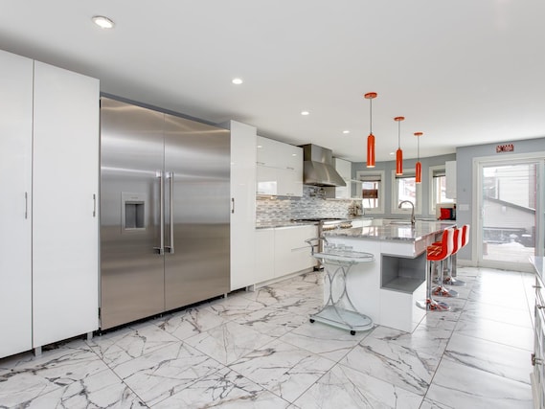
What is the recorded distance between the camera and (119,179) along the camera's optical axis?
8.74 ft

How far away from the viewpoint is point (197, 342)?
252 cm

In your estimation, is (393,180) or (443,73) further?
(393,180)

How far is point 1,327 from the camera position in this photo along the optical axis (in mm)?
2060

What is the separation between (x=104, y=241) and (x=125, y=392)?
4.15 feet

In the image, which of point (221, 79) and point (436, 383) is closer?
point (436, 383)

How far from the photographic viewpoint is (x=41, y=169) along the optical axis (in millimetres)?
2240

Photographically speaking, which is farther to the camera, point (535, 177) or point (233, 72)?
point (535, 177)

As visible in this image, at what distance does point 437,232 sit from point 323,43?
2776 mm

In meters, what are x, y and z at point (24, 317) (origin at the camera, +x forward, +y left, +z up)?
(2.16, 1.88, -0.85)

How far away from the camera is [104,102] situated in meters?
2.59

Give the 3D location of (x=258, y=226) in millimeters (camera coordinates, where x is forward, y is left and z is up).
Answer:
(4232, 213, -323)

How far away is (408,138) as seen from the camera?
5.08 metres

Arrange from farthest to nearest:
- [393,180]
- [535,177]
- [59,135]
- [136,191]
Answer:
[393,180], [535,177], [136,191], [59,135]

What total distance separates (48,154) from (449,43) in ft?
10.5

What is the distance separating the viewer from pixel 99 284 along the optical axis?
2.55 meters

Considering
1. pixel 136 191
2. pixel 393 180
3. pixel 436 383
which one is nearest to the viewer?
pixel 436 383

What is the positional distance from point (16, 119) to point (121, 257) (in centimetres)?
134

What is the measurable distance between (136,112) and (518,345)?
13.2 ft

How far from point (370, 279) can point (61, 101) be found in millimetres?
3248

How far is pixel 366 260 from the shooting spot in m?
2.66

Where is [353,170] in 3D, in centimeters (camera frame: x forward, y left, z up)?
(807, -226, 93)

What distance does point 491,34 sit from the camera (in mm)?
2055
